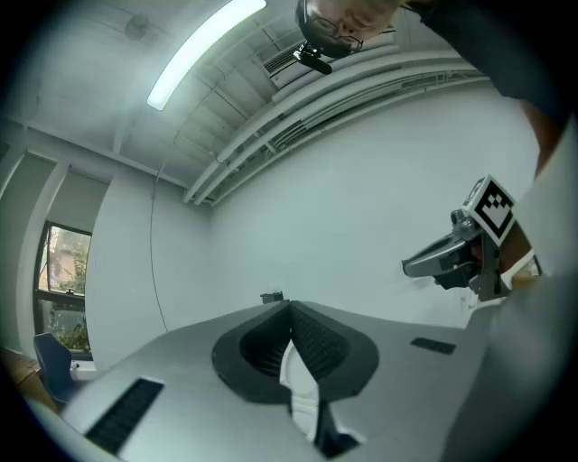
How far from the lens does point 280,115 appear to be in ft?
4.241

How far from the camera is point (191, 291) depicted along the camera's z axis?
4.837 ft

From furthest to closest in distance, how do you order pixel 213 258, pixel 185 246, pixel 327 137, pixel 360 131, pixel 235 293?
1. pixel 213 258
2. pixel 185 246
3. pixel 235 293
4. pixel 327 137
5. pixel 360 131

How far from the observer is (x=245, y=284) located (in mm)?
1428

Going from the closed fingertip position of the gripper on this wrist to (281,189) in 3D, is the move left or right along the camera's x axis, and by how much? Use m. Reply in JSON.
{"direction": "left", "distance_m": 0.102}

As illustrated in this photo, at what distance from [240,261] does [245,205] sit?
2.369 ft

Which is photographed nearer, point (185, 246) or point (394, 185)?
point (394, 185)

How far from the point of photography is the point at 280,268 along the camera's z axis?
124.4cm

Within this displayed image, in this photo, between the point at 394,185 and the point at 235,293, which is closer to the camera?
the point at 394,185

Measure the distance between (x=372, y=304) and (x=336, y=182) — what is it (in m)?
1.019

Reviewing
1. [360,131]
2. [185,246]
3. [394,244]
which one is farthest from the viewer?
[185,246]

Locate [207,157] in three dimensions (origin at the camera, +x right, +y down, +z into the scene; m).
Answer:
(-1.206, -1.114, 1.666)

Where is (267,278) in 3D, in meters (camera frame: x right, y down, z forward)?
(-0.217, 0.442, 1.293)

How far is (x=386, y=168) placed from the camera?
0.928 m

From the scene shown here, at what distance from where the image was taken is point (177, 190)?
69.71 inches

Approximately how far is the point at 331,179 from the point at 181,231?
205.2 centimetres

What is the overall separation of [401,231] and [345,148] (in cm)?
92.5

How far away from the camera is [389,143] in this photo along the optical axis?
0.937 metres

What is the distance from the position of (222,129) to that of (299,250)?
5.751 ft

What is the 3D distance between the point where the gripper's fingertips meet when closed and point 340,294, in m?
0.989

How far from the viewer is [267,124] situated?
1387mm

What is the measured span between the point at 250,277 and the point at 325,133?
5.977 feet

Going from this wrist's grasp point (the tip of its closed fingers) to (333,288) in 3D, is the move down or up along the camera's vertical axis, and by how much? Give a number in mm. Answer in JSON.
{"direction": "down", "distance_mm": 364}

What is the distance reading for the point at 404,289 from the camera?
2.360 feet

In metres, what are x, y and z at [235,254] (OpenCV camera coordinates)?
(-0.678, 0.256, 1.616)

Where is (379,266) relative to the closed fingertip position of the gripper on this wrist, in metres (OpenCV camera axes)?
(0.618, 0.179, 0.729)

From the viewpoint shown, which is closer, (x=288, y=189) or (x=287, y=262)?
(x=287, y=262)
